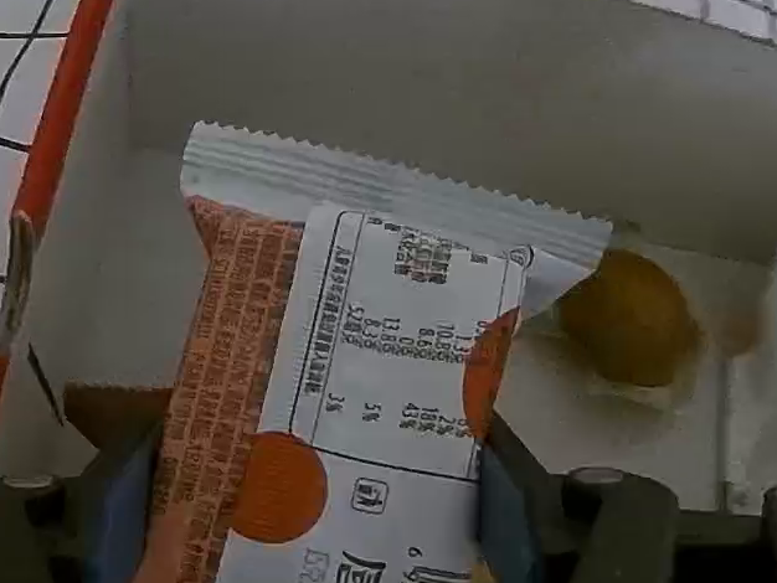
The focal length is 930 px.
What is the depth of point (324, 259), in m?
0.142
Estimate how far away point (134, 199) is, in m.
0.290
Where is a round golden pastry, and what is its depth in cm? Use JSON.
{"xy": [628, 336], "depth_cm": 26.8}
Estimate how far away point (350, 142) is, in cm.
28.3
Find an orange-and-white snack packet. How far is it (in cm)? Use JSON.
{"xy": [361, 380], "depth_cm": 13.6}
